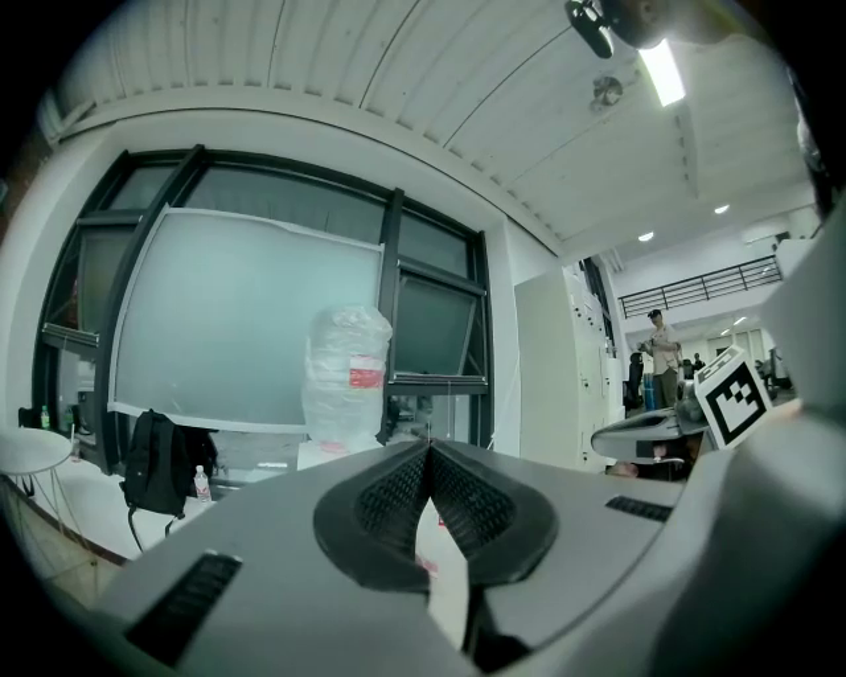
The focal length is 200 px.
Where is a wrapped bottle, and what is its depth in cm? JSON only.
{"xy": [346, 373], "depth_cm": 54.5}
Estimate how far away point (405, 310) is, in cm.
139.1
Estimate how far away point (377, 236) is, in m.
1.413
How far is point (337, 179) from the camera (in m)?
1.235
